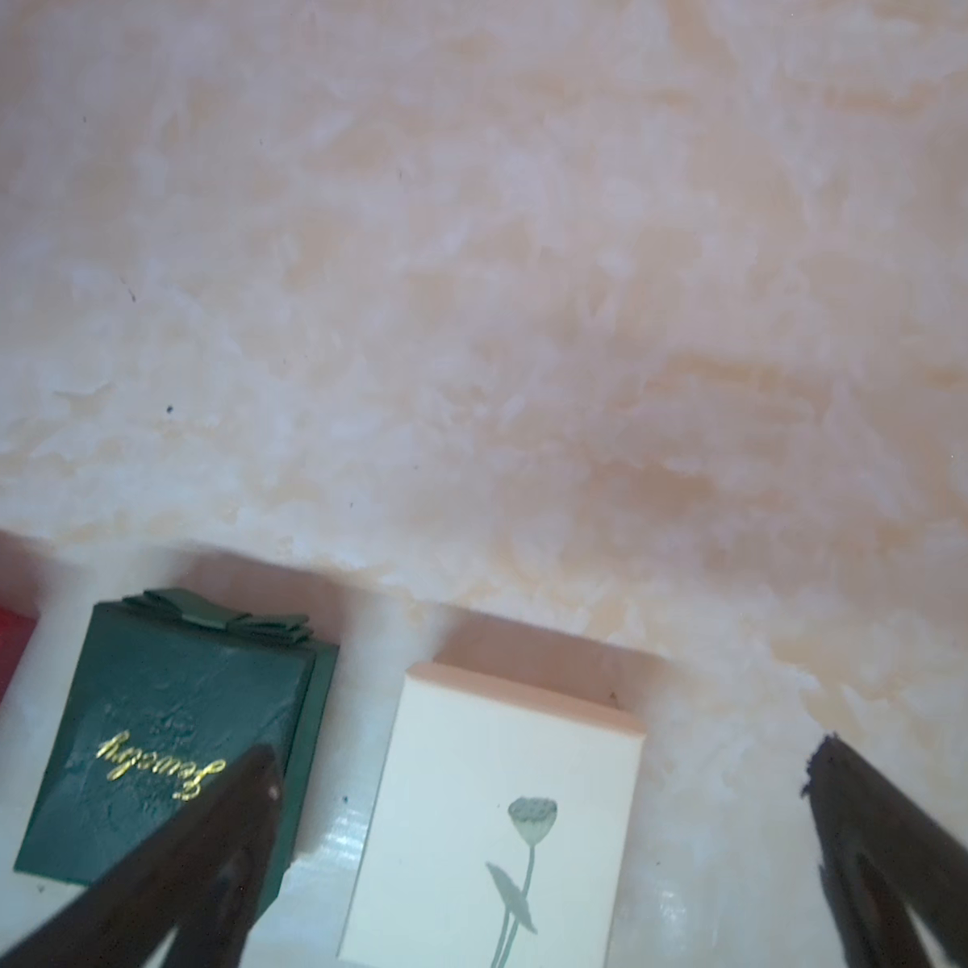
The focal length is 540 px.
Aligning the claw with the cream cardboard box near (486, 882) in the end effector's frame takes 1.8cm to the left and 10.4cm down.
The along-axis distance from the fingertips to the cream cardboard box near (486, 882) works out to 3.9cm.
